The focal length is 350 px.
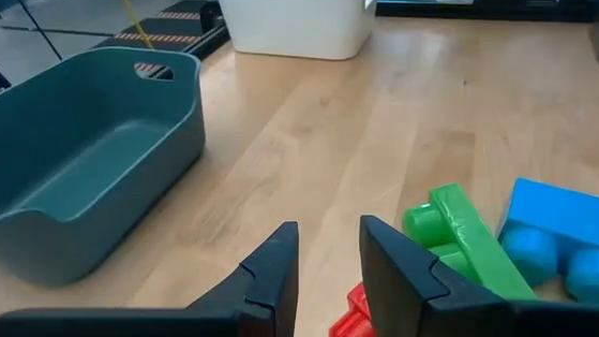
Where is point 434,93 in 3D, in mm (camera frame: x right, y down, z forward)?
(138, -76, 361)

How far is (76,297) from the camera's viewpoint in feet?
0.692

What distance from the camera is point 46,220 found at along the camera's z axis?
0.584 ft

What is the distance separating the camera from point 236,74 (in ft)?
1.436

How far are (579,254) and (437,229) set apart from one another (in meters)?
0.069

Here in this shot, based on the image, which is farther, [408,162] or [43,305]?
[408,162]

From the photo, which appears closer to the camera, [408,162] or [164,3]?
[408,162]

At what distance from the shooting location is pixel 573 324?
35 millimetres

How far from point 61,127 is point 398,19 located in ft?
1.502

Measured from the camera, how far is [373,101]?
1.183 feet

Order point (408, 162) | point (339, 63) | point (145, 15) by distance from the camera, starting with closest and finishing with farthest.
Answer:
point (408, 162) < point (339, 63) < point (145, 15)

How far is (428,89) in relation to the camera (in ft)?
1.211

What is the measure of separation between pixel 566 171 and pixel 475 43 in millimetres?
239

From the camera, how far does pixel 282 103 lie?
1.224 ft

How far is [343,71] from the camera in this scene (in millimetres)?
417

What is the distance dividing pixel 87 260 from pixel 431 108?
1.028ft

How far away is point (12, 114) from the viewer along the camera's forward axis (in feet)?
0.868

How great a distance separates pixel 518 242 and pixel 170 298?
0.202 m

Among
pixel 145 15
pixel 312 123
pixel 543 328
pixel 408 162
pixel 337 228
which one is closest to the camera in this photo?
pixel 543 328

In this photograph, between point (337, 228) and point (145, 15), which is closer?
point (337, 228)

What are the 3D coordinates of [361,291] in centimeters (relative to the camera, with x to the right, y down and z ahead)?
(3.0, 6.0, 16.7)

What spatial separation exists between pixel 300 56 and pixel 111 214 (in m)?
0.316

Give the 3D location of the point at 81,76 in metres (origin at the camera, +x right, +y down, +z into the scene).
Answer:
(-0.199, -0.084, 0.312)
